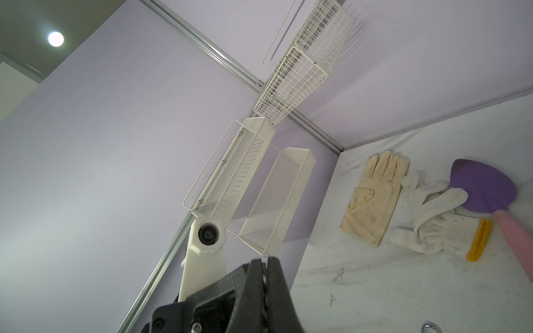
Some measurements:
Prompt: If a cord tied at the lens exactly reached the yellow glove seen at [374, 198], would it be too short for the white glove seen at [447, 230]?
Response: No.

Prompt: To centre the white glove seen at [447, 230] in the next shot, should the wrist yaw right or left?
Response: Right.

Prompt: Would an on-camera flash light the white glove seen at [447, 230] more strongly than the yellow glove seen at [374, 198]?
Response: Yes.

